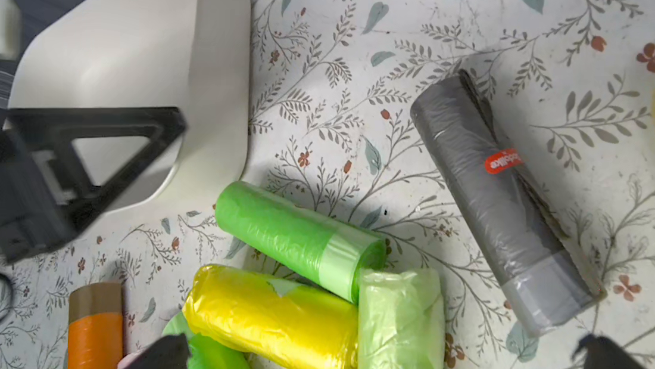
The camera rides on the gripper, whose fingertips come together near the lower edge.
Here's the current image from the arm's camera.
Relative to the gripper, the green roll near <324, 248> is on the left.
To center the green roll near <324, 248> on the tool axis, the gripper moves 0.045 meters to the left and 0.101 meters down.
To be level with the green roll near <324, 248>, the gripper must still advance 0.149 meters.
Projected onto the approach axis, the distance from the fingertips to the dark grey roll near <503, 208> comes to 0.118 meters.
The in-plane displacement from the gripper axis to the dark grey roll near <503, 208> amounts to 0.062 meters to the right and 0.046 meters down.
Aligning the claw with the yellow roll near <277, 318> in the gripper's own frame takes 0.076 meters to the left and 0.138 meters down.
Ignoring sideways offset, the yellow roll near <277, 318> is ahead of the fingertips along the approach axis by 0.126 meters.
